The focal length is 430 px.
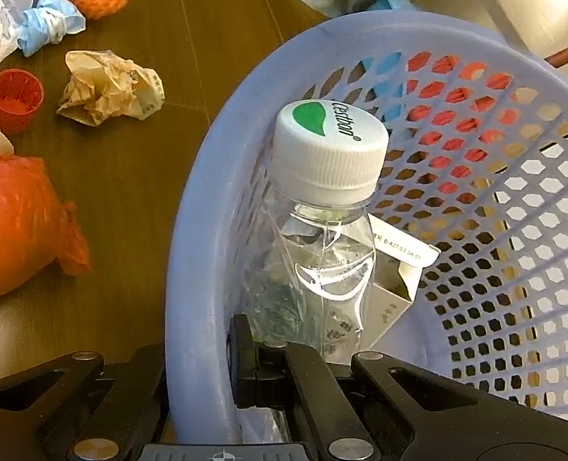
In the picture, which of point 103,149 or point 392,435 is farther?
point 103,149

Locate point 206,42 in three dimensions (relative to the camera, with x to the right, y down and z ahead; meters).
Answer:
(-0.073, -0.189, 0.388)

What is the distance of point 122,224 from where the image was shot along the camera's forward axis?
250 mm

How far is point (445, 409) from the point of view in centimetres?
7.1

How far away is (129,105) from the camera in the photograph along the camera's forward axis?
0.249m

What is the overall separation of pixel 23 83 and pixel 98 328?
0.151m

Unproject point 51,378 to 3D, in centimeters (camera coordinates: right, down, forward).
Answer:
(-4.4, 3.0, 7.0)

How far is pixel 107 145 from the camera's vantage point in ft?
0.838

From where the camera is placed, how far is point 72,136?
0.778 feet

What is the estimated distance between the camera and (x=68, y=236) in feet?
0.602

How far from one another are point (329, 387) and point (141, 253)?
0.203 meters

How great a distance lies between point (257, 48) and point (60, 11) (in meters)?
0.260

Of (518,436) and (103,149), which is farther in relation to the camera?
(103,149)

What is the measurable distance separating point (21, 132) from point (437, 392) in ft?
0.796

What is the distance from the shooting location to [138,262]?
9.83 inches

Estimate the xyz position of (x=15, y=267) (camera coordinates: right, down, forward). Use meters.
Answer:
(-0.112, 0.017, 0.151)

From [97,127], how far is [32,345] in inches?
5.77

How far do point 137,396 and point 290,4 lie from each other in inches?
23.21

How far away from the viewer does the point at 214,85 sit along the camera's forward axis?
376 millimetres

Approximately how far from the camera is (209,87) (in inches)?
14.55
